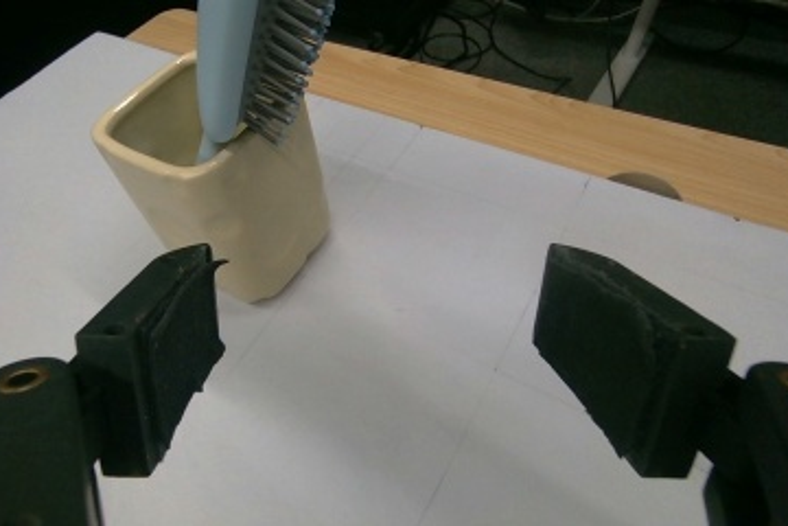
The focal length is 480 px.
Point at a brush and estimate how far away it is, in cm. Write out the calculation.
Location: (259, 36)
Endpoints: (198, 82), (305, 82)
Size in the image = 305 − 198 = 107 px
True size ≈ 3.8 cm
Depth = focal length × true size / size in the image = 480 × 3.8 / 107 = 17.0 cm
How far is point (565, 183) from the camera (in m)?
0.30
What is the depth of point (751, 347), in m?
0.23
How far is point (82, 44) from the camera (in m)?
0.51
